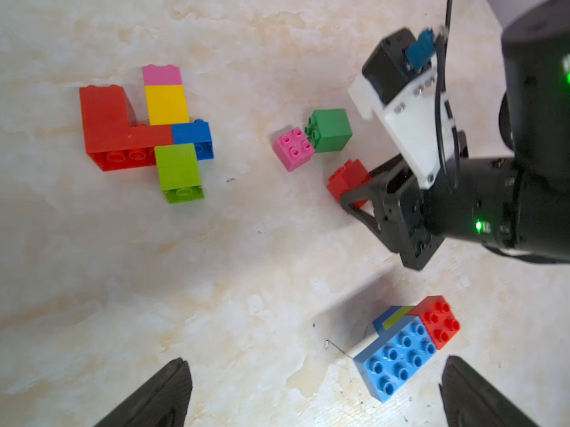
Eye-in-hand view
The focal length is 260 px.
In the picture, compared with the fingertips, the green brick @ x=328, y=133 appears higher.
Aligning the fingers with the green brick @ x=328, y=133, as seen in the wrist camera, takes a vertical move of 4.3 centimetres up.
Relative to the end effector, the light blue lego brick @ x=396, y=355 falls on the right.
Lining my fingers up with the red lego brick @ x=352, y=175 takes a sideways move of 4.1 centimetres to the right.
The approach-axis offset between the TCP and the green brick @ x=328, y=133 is 23.0 centimetres.
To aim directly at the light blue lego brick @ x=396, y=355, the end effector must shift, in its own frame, down.
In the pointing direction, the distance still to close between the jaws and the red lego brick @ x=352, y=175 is 20.0 centimetres.
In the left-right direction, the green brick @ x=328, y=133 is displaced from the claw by 1.7 centimetres to the right.
